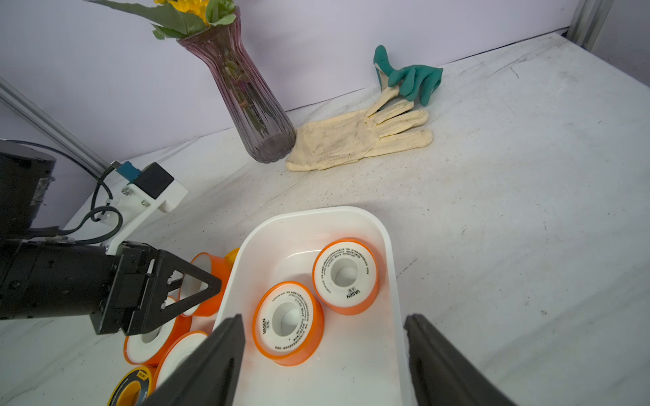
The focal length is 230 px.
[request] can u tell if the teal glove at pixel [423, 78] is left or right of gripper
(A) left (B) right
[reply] (B) right
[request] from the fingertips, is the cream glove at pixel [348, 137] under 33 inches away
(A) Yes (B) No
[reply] (A) Yes
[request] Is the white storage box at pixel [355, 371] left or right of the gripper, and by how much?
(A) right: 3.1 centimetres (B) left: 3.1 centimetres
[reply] (A) right: 3.1 centimetres
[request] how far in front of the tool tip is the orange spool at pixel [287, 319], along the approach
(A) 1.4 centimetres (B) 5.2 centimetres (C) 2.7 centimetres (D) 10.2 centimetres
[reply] (D) 10.2 centimetres
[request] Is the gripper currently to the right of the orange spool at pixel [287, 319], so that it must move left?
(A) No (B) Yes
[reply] (B) Yes
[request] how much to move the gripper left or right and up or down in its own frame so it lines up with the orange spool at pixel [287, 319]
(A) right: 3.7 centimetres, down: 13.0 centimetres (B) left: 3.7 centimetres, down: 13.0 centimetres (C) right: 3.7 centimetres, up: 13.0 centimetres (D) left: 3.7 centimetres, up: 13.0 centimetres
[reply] (B) left: 3.7 centimetres, down: 13.0 centimetres
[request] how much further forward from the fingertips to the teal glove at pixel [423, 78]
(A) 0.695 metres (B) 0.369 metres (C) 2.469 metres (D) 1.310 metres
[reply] (B) 0.369 metres
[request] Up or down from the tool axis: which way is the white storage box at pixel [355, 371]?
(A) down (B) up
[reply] (A) down
